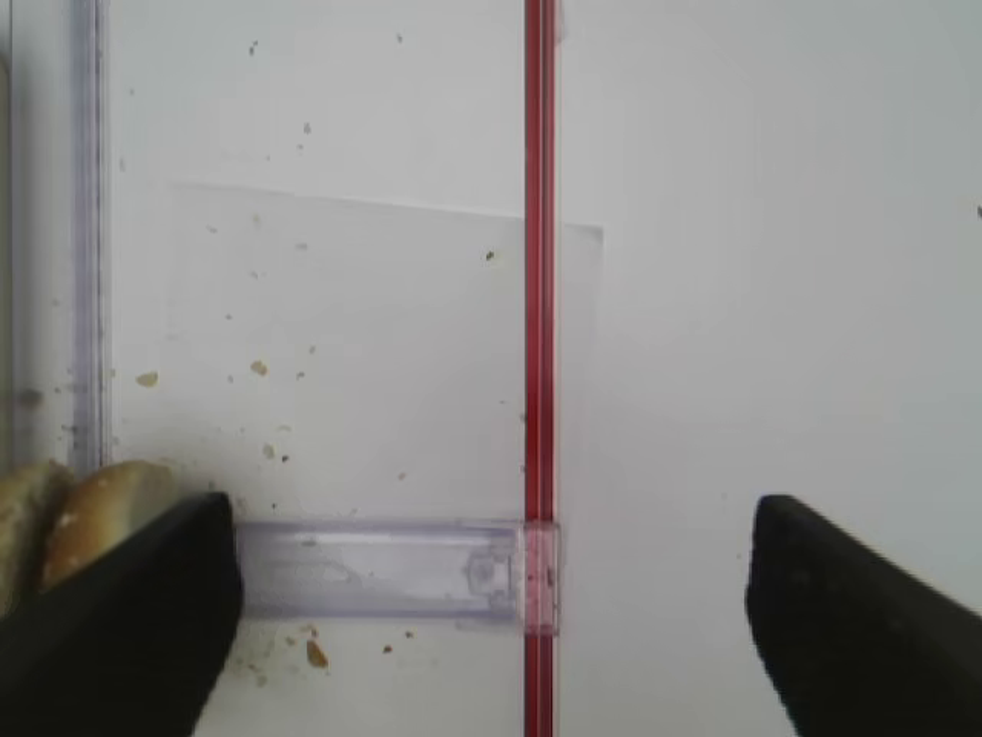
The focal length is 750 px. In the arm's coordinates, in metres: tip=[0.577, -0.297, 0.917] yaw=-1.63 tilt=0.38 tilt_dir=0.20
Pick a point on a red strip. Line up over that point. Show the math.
Red strip: at (537, 467)
Spot straight below the gripper: (531, 432)
Error right in the picture ≈ 0.003 m
Error up in the picture ≈ -0.013 m
Picture right, in the arm's axes = (cos(yaw), sin(yaw)) = (cos(-1.63), sin(-1.63)) = (-0.059, -0.998)
Picture up, in the arm's axes = (-sin(yaw), cos(yaw)) = (0.998, -0.059)
Move = error right × picture right + error up × picture up = 0.003 × (-0.059, -0.998) + (-0.013) × (0.998, -0.059) = (-0.013, -0.002) m
Goal = tip + move = (0.577, -0.297) + (-0.013, -0.002) = (0.564, -0.299) m
Distance to move = √((-0.013)² + (-0.002)²) = 0.013 m
Lined up to begin with (within 0.02 m)? 0.013 < 0.02, so yes
